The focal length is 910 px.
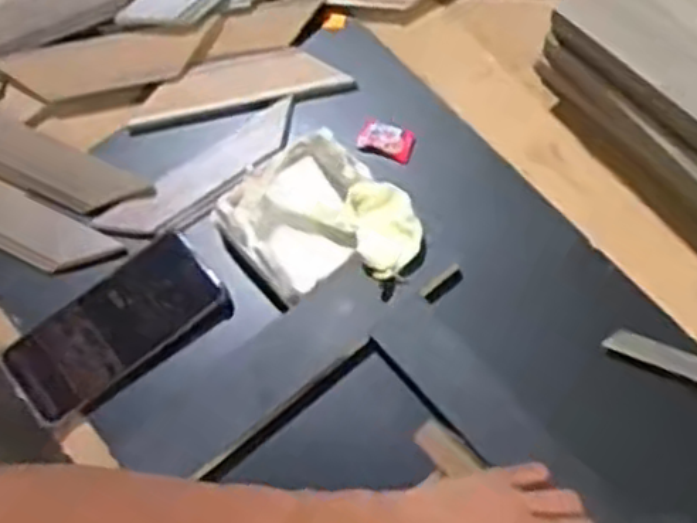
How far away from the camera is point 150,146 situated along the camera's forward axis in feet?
2.553

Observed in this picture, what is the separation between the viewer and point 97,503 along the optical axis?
17.49 inches

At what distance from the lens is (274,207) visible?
0.731 meters

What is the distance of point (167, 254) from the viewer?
721 mm

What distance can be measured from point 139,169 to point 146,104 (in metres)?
0.058

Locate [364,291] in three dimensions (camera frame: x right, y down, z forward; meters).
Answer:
(0.013, 0.023, 0.692)

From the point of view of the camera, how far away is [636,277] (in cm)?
68.6

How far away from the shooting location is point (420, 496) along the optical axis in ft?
1.662

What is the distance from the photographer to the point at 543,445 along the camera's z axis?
65.8 cm

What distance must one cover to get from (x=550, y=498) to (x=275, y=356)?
0.825ft

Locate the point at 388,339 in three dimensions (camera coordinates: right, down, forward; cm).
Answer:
(3.1, 5.9, 68.3)

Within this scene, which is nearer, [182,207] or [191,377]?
[191,377]

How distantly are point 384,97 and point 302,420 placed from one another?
28.8 centimetres

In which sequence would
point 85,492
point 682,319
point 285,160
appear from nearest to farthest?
point 85,492
point 682,319
point 285,160

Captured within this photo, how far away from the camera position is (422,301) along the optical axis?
2.266 ft

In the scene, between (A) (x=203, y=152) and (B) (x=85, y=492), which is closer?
(B) (x=85, y=492)

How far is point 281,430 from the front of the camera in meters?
0.664

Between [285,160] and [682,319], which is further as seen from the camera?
[285,160]

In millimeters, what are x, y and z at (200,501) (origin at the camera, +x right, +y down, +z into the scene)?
(-75, 122, 467)

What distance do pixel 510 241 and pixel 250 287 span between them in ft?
0.674

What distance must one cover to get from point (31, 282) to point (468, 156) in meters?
0.362

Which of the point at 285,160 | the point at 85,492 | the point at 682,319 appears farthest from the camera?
the point at 285,160

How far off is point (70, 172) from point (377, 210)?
262mm
